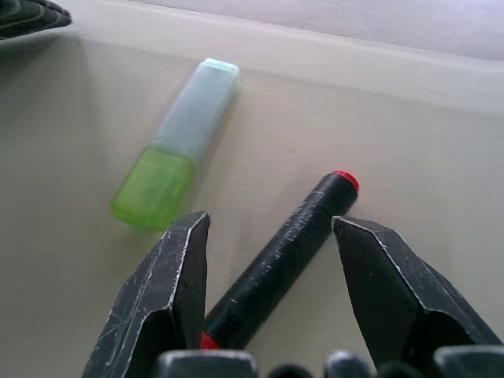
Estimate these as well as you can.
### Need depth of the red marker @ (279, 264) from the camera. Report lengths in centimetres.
12.0 centimetres.

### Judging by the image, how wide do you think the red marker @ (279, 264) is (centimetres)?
Something like 1.7 centimetres.

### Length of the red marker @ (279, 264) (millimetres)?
86 millimetres, roughly.

